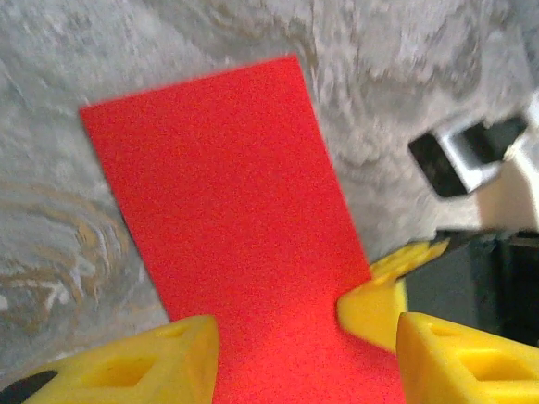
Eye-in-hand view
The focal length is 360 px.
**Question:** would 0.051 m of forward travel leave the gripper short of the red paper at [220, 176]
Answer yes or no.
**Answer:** yes

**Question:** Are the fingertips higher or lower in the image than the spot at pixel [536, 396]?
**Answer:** higher

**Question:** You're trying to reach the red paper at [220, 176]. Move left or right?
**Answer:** left

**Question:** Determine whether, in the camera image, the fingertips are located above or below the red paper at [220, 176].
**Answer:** below

